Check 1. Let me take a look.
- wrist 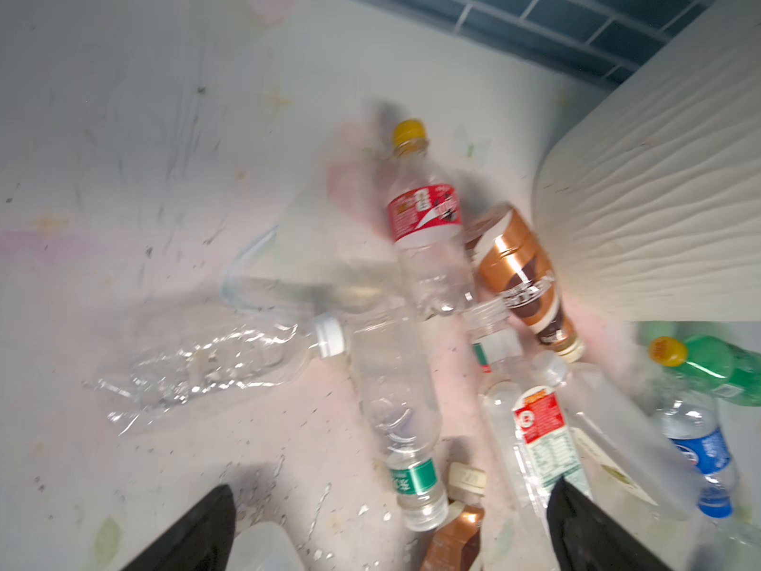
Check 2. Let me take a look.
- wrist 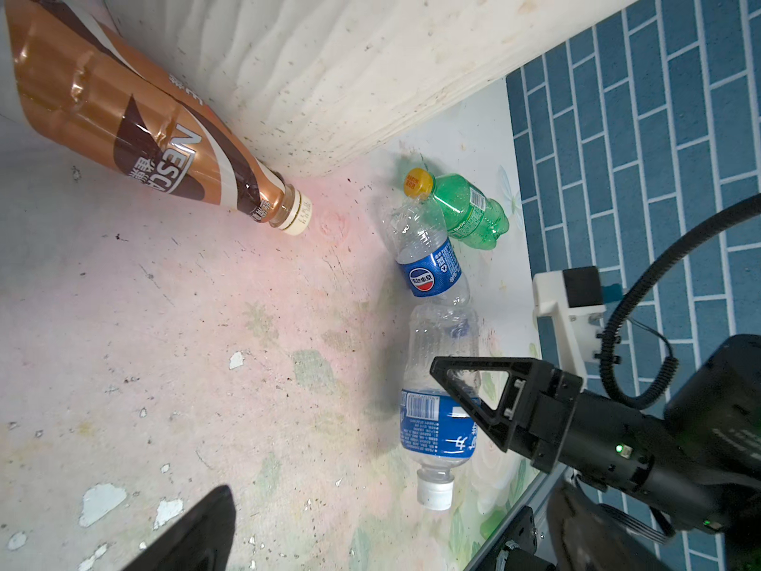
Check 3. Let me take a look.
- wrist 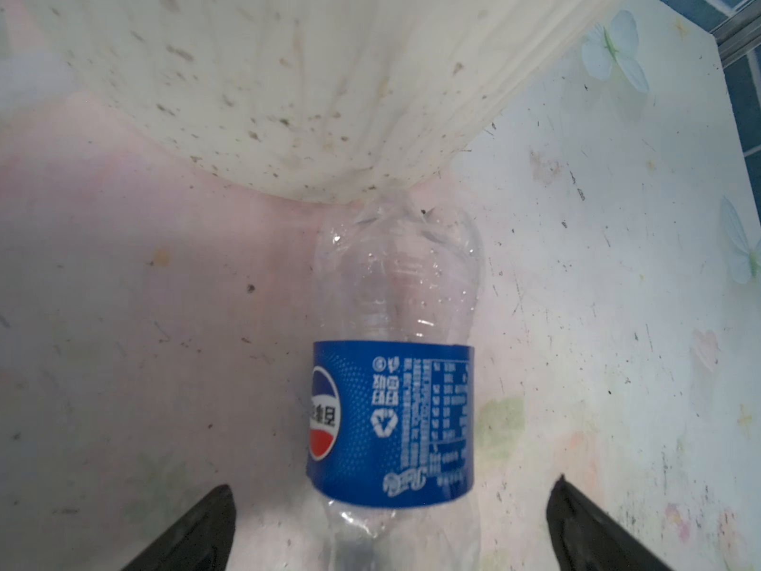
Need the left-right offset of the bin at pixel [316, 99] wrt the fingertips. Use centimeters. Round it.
2 left

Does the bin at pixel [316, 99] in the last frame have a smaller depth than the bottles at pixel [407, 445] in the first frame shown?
yes

